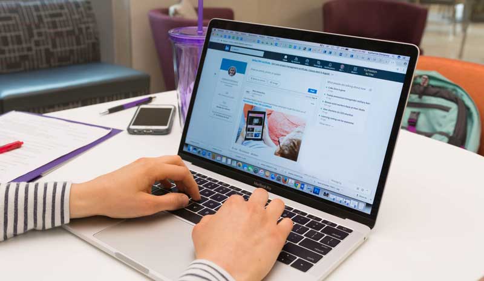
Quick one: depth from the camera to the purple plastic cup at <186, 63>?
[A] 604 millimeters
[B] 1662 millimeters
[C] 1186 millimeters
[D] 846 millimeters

C

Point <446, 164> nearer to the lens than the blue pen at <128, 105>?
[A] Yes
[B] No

A

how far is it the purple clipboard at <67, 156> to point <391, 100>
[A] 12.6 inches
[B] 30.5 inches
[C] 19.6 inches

C

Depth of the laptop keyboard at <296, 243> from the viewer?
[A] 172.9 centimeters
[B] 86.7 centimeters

B

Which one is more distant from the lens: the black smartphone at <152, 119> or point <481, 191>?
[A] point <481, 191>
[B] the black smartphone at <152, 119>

B

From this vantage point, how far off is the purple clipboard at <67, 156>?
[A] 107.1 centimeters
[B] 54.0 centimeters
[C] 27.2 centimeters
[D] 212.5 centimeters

A

